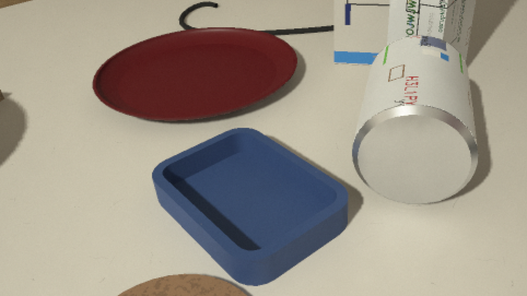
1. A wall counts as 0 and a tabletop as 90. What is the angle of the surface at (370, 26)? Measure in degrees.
0°
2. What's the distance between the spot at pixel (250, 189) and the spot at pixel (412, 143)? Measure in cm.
11.4 centimetres
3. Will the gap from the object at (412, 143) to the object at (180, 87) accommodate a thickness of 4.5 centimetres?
yes
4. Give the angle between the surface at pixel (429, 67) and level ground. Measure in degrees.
8°
